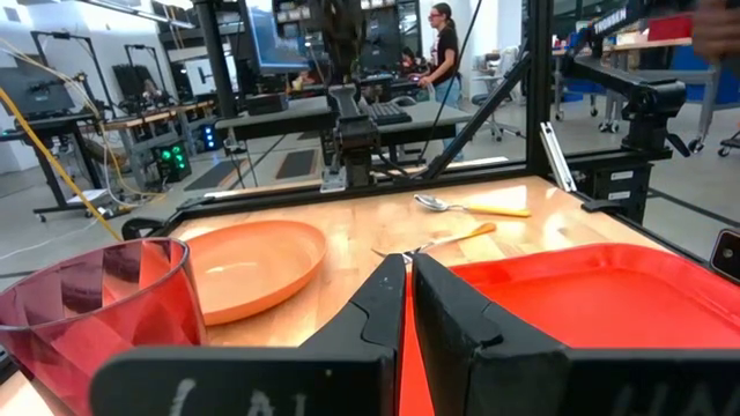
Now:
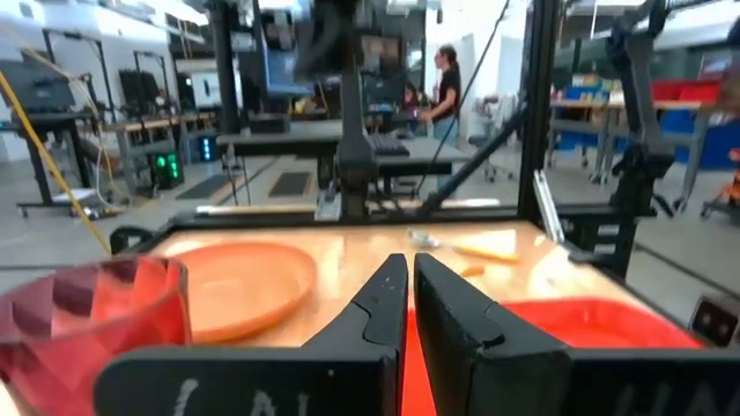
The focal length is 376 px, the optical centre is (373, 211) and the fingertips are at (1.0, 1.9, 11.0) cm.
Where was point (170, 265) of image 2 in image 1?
[171, 244]
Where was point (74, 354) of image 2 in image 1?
[88, 340]
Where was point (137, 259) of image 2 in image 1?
[139, 242]
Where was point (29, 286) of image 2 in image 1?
[38, 275]
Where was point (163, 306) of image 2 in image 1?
[170, 288]
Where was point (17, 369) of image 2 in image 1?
[37, 361]
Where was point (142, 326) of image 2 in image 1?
[153, 308]
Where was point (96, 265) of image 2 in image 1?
[100, 250]
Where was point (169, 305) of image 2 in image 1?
[176, 287]
